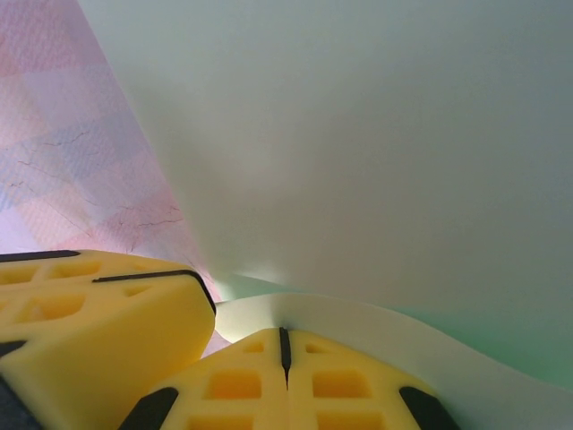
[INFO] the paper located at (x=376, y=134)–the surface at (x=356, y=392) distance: 5.0 centimeters.
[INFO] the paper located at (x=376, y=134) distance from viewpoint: 5.1 centimeters.
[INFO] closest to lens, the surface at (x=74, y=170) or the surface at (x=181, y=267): The surface at (x=181, y=267).
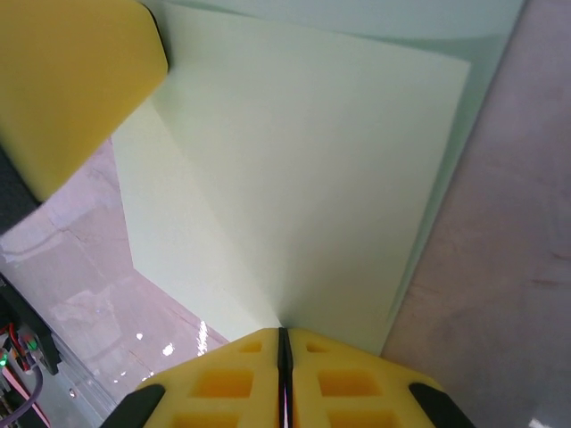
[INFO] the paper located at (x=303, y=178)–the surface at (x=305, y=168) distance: 0.2 centimeters.
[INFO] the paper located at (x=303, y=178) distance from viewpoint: 6.9 centimeters.
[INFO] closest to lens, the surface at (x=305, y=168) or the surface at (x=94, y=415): The surface at (x=305, y=168).
